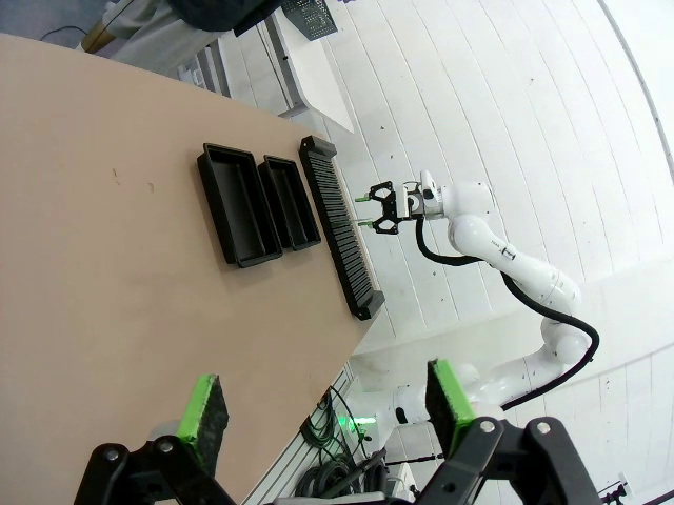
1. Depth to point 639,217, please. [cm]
163.0cm
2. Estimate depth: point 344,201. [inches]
43.8in
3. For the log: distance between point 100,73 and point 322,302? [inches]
23.7in
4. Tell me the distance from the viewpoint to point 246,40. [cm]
220.1cm
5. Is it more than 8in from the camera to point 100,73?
yes
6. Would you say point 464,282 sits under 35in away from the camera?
no
